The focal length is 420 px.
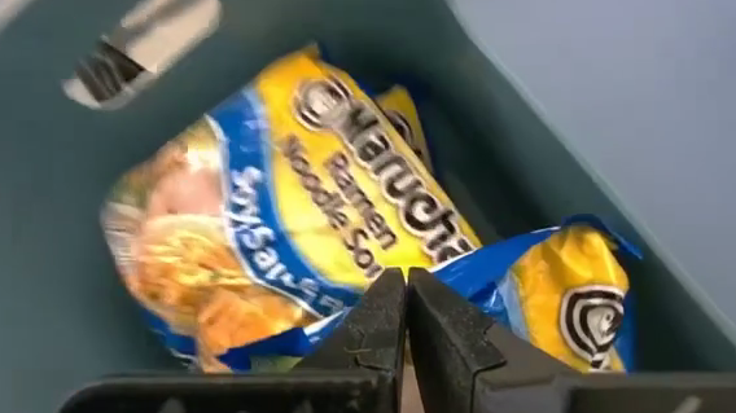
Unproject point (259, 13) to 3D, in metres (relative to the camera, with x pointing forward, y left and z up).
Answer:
(0.148, 0.038, 0.068)

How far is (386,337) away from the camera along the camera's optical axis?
0.222ft

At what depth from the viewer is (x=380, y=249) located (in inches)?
5.52

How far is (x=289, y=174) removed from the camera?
151 millimetres

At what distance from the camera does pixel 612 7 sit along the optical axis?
19.2 cm

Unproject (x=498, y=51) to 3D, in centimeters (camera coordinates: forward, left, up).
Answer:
(20.4, -6.3, 7.6)

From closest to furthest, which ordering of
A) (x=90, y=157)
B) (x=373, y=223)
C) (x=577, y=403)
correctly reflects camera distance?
(x=577, y=403) < (x=373, y=223) < (x=90, y=157)

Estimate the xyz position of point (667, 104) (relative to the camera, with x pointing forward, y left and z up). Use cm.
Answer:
(17.7, -12.7, 4.3)

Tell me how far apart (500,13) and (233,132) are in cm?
14.3

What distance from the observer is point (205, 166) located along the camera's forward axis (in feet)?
0.52

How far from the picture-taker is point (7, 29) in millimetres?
125

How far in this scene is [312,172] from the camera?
0.15 metres

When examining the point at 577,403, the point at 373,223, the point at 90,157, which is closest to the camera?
the point at 577,403

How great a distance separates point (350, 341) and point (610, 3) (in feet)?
0.67

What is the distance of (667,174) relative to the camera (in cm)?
17.1

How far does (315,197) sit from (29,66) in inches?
3.99

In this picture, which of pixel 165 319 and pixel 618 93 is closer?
pixel 165 319

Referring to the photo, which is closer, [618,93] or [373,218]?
[373,218]

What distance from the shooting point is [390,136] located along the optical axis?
148mm

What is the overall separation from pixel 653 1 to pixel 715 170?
3.17 inches

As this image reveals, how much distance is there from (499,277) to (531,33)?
0.14 m

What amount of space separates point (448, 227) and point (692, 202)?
109mm

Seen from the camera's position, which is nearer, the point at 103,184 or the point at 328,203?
the point at 328,203
